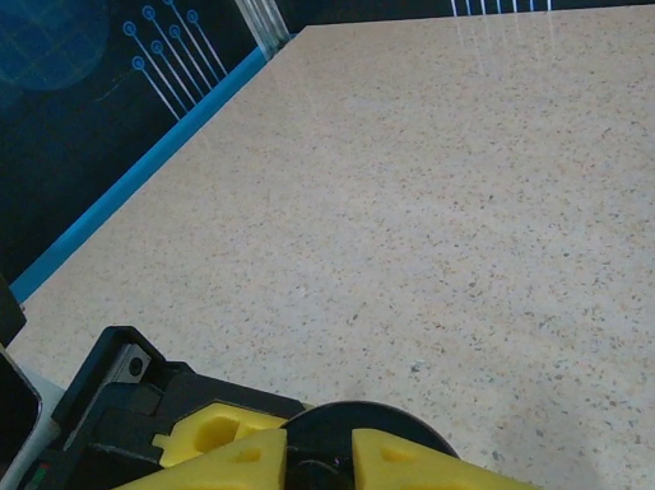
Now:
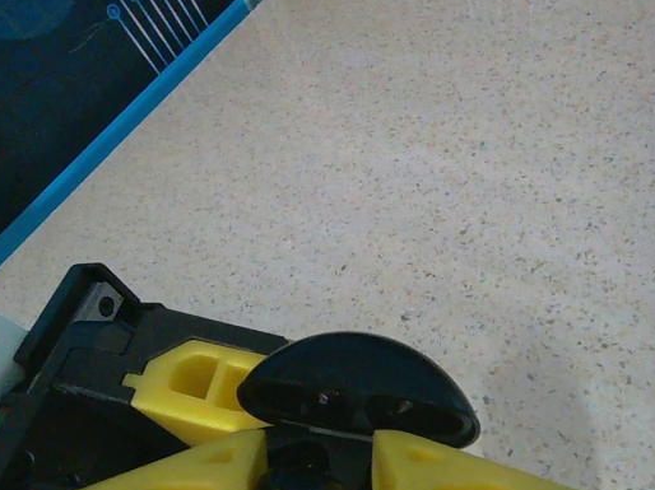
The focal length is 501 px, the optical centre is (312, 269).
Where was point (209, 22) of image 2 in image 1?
[228, 71]
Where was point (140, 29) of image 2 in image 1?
[163, 79]
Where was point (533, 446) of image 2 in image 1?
out of view
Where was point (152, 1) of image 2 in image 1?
[174, 53]
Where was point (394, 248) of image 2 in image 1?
[405, 299]
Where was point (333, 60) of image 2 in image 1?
[346, 111]
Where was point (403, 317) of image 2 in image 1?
[413, 369]
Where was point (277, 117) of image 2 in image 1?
[292, 166]
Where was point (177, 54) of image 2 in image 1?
[197, 101]
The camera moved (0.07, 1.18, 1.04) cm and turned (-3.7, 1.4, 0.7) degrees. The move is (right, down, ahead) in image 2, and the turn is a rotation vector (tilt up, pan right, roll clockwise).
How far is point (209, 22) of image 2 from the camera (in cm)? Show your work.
In image 1: (228, 71)
Lens distortion: small
With the camera's turn undone = (228, 71) rotated by (3.7, -1.4, -0.7) degrees = (210, 33)
Disparity in y = 33 − 22 = 11 px
Pixels from centre = 33 − 269 = -236 px
Depth = (focal length × move down − pixels from centre × move ahead) ÷ disparity = (501 × 1.18 − (-236) × 1.04) ÷ 11 = (591.18 − (-245.44)) ÷ 11 = 836.62 ÷ 11 = 76.1 cm
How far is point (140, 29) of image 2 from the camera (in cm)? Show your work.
In image 1: (163, 79)
Lens distortion: small
With the camera's turn undone = (163, 79) rotated by (3.7, -1.4, -0.7) degrees = (143, 41)
Disparity in y = 41 − 29 = 12 px
Pixels from centre = 41 − 269 = -228 px
Depth = (focal length × move down − pixels from centre × move ahead) ÷ disparity = (501 × 1.18 − (-228) × 1.04) ÷ 12 = (591.18 − (-237.12)) ÷ 12 = 828.3 ÷ 12 = 69.0 cm
